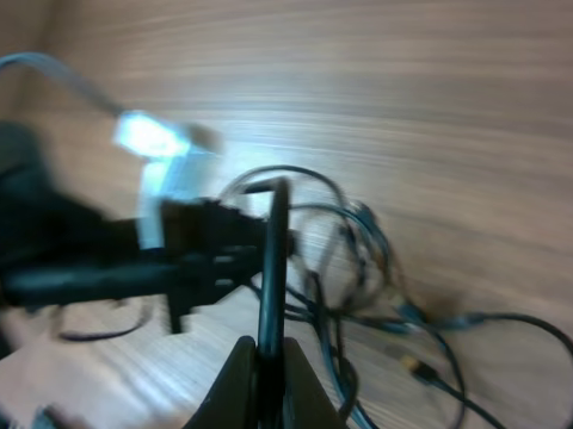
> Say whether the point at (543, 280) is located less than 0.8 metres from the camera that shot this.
Yep.
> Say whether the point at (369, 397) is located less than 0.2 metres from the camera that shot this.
Nope.
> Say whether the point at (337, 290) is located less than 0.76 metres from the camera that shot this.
Yep.
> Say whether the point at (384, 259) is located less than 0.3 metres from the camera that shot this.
Nope.
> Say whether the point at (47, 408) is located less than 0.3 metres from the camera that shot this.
Nope.
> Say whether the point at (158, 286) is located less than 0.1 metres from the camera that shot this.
Nope.
